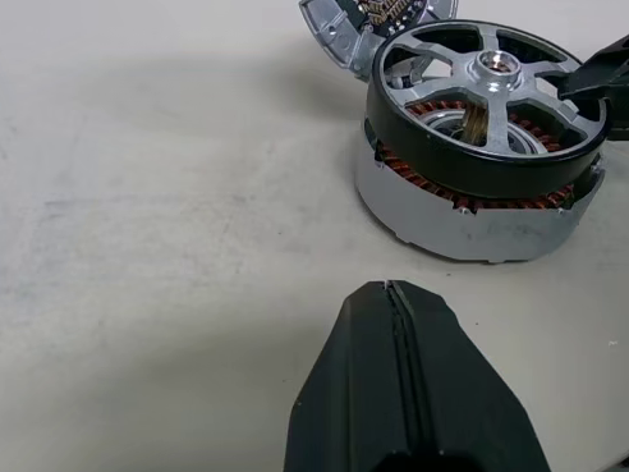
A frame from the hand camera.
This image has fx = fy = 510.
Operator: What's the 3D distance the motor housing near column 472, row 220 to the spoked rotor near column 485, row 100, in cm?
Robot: About 4.2 cm
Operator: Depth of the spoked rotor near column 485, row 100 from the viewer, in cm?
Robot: About 16.9 cm
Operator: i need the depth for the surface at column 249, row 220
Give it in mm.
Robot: About 188 mm
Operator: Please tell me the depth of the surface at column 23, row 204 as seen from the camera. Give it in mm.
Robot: About 187 mm
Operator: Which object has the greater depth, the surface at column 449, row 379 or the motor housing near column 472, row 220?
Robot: The motor housing near column 472, row 220
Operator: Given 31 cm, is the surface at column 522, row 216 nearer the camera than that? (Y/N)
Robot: Y
